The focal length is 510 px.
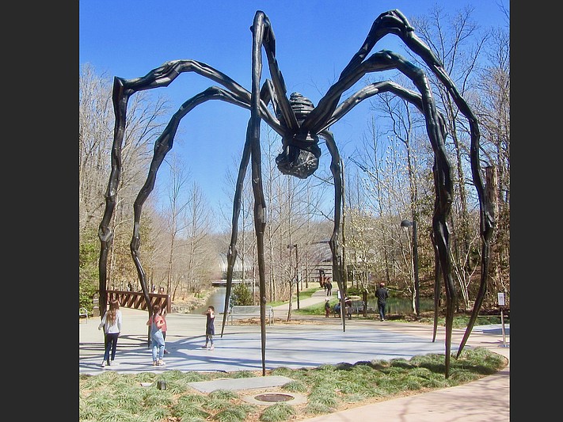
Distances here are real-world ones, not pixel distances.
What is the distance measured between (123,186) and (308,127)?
1863 cm

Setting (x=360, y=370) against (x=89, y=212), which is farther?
(x=89, y=212)

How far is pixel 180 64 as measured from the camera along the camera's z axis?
571 cm

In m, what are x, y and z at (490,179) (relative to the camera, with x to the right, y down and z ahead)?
(6.11, -0.92, 14.64)

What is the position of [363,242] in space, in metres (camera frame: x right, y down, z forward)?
(4.09, 1.57, 25.04)

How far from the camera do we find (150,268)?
28276 millimetres

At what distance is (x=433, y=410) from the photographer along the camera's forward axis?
4711mm

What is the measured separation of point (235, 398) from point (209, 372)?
1.34 metres

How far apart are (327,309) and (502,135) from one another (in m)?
9.84

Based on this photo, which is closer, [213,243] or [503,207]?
[503,207]

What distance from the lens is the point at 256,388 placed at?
18.3 ft

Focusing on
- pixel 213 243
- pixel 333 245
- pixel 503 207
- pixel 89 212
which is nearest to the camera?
pixel 333 245

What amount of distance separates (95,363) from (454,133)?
16.5 metres

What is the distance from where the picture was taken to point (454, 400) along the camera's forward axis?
512cm

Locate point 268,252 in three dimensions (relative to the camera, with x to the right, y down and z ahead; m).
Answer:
(-0.57, 1.87, 22.99)

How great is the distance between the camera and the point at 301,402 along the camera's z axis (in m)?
5.04

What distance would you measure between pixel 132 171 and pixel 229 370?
21168 millimetres

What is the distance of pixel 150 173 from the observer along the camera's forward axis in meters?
6.00

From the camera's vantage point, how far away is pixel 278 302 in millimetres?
27373

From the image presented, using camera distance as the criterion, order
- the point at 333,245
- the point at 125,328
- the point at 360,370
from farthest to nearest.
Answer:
1. the point at 125,328
2. the point at 333,245
3. the point at 360,370

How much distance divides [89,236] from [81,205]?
1.43 meters

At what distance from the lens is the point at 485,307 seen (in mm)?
17586
